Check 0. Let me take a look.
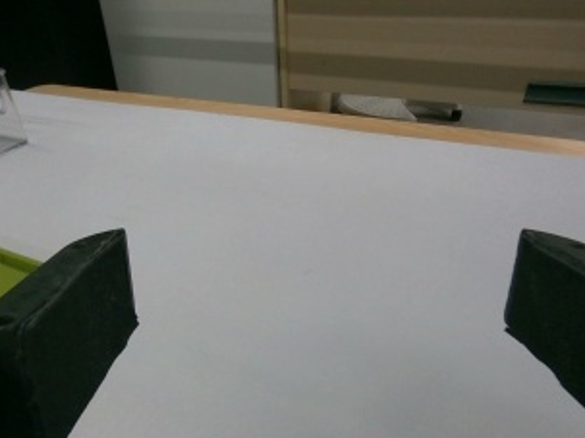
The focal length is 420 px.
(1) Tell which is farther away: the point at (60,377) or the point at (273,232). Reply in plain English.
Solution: The point at (273,232) is further away.
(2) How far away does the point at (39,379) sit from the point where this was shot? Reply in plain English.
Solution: Roughly 62 mm.
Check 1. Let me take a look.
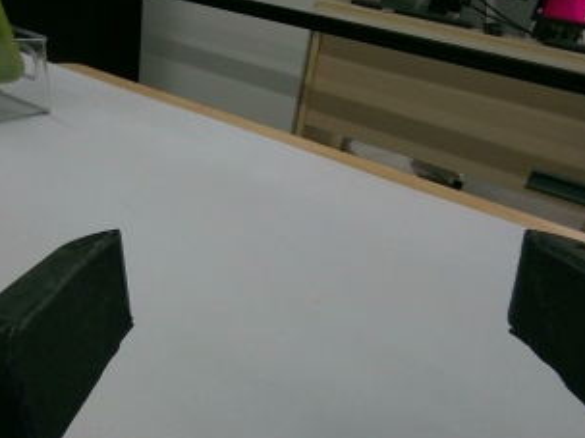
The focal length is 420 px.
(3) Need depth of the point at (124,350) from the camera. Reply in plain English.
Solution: Looks like 191 mm.
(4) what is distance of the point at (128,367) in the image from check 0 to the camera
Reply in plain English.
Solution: The point at (128,367) in the image from check 0 sits about 199 mm away.
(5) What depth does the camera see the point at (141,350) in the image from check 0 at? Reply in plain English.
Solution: Approximately 206 mm.
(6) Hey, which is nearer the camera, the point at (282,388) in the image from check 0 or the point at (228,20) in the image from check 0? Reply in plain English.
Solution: Going with the point at (282,388) in the image from check 0.
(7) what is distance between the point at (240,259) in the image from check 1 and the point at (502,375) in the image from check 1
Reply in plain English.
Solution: Just about 161 mm.
